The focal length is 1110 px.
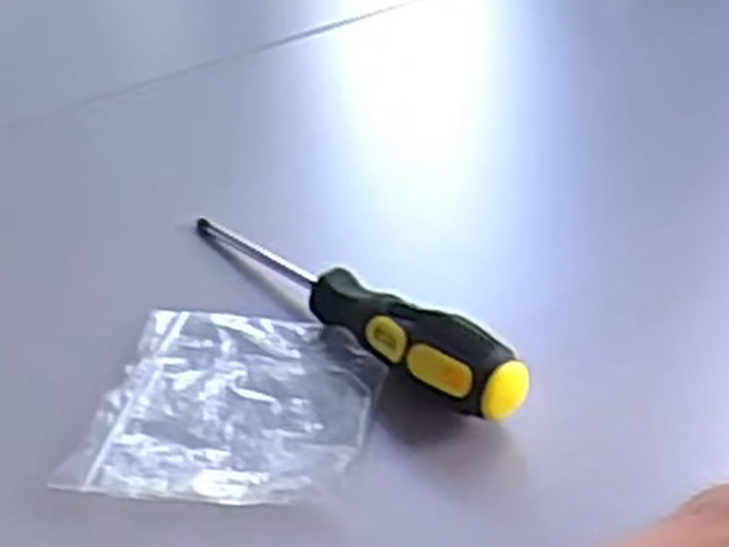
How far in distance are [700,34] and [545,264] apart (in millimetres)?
239

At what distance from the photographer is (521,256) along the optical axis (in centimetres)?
97.6

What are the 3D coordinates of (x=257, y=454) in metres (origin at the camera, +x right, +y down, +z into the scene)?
(-0.038, 0.066, 0.411)

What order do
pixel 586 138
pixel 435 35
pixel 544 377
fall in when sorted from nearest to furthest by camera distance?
1. pixel 435 35
2. pixel 586 138
3. pixel 544 377

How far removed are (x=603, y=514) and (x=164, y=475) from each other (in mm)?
718

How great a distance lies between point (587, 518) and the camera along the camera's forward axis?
1.028 meters

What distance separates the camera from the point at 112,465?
15.83 inches

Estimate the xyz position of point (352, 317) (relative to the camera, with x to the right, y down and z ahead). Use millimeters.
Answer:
(-3, 18, 458)

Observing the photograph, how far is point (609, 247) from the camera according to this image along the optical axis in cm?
98.3

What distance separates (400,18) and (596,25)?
0.165m

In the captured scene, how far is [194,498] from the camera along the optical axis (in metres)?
0.389

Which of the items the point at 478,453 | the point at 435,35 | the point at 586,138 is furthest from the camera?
the point at 586,138

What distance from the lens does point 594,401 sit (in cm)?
103.7

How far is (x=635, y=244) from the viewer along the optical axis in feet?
3.253

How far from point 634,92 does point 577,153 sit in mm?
68

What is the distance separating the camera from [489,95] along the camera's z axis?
86.0 centimetres

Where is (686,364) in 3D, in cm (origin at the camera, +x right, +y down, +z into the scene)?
(31.6, 8.9, 105.5)

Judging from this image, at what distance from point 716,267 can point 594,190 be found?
173 millimetres

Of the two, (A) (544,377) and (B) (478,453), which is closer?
(B) (478,453)

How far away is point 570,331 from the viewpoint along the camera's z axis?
1008 mm

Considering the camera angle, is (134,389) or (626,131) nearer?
(134,389)

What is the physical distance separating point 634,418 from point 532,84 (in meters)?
0.366

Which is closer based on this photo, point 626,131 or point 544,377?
point 626,131
